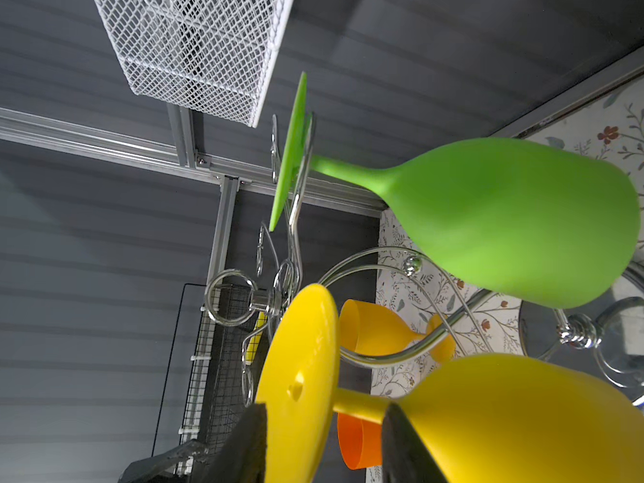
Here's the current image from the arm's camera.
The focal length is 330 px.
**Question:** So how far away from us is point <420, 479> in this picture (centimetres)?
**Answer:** about 6.7 cm

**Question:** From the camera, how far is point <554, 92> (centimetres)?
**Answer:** about 41.8 cm

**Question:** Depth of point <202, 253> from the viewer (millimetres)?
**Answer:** about 704 mm

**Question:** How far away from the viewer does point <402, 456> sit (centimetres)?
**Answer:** about 7.7 cm

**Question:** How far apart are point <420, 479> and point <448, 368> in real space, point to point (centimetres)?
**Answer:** about 7.0 cm

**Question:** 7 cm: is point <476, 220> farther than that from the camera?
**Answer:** yes

